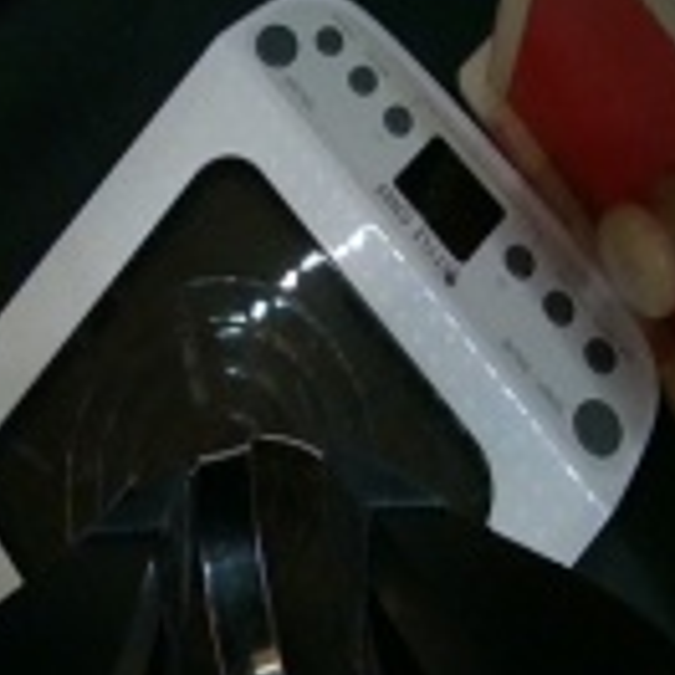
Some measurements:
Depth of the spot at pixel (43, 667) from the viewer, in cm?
7.8cm
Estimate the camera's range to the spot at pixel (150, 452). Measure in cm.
29.6cm
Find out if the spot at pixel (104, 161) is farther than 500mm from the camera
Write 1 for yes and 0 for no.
0
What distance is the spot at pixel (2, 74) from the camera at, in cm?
35.2cm
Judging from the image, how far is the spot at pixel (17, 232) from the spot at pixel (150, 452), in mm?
100mm
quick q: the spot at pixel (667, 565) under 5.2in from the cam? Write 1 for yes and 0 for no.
0
